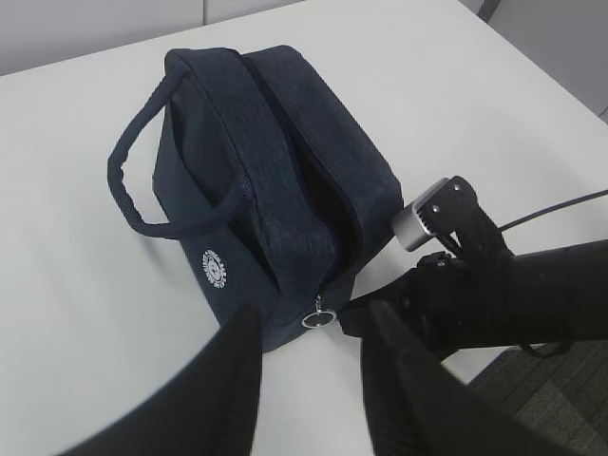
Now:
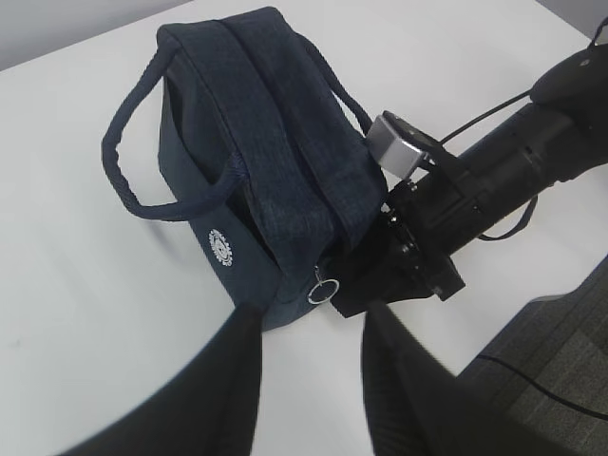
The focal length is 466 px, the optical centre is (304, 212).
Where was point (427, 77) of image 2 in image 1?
[423, 122]
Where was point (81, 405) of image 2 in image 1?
[56, 419]
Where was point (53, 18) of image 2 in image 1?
[66, 30]
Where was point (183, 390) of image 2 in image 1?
on the gripper
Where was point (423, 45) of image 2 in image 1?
[421, 91]
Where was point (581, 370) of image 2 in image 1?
[550, 421]
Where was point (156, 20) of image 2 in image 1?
[165, 42]
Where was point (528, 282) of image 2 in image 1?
hidden
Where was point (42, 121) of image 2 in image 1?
[44, 129]
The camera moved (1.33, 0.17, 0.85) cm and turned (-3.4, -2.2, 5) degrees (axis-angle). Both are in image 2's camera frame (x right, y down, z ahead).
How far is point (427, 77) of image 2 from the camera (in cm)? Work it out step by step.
Match in image 1: (423, 122)
Lens distortion: small
Corrected for the turn = (423, 122) rotated by (3.4, 2.2, -5) degrees = (434, 81)
Shift in x = 434 - 427 = 7 px, too small to triangulate
Depth: about 63.3 cm
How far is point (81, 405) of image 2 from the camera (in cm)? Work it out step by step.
Match in image 1: (56, 419)
Lens distortion: small
Corrected for the turn = (56, 419) rotated by (3.4, 2.2, -5) degrees = (101, 402)
Shift in x = 101 - 81 = 20 px
Pixels from centre = 101 - 304 = -203 px
Depth = (focal length * move right - pixels from centre * move ahead) / shift = (466 * 1.33 - (-203) * 0.85) / 20 = (619.78 - (-172.55)) / 20 = 792.33 / 20 = 39.6 cm
